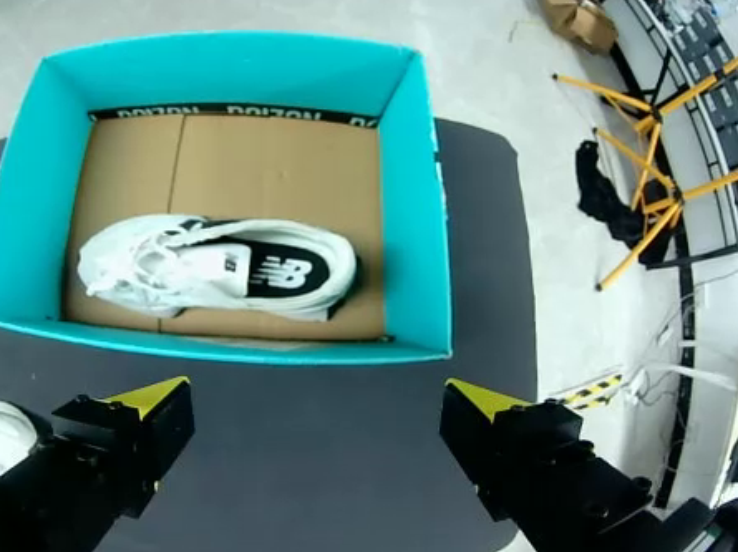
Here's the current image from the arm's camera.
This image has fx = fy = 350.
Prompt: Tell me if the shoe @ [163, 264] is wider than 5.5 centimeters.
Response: Yes.

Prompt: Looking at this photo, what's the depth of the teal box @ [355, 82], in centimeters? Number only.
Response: 34

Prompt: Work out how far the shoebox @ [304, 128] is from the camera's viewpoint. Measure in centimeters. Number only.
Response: 42

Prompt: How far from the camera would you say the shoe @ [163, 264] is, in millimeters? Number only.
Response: 294

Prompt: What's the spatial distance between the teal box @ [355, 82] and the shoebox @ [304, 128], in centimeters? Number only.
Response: 10

